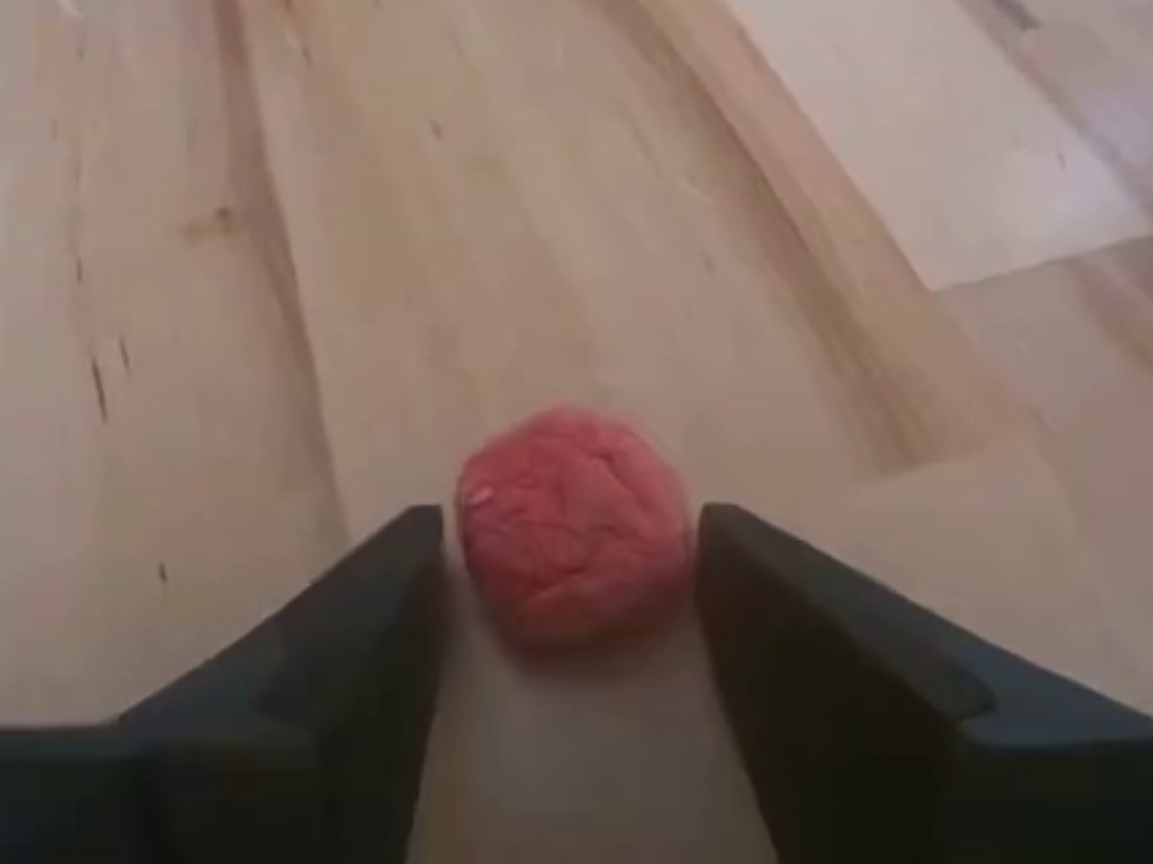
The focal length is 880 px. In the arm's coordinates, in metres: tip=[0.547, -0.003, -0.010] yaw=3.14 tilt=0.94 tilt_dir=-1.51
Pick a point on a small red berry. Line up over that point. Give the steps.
Small red berry: at (535, 571)
Where the gripper would land: (585, 531)
Gap right in the picture ≈ -0.006 m
Gap up in the picture ≈ -0.010 m
Picture right, in the arm's axes = (cos(yaw), sin(yaw)) = (cos(3.14), sin(3.14)) = (-1.000, 0.002)
Picture up, in the arm's axes = (-sin(yaw), cos(yaw)) = (-0.002, -1.000)
Move = gap right · picture right + gap up · picture up = -0.006 · (-1.000, 0.002) + (-0.010) · (-0.002, -1.000) = (0.006, 0.010) m
New position = tip + move = (0.547, -0.003) + (0.006, 0.010) = (0.553, 0.007) m
Distance to move = √(0.006² + 0.010²) = 0.012 m
Already lined up (within 0.02 m)? 0.012 < 0.02, so yes
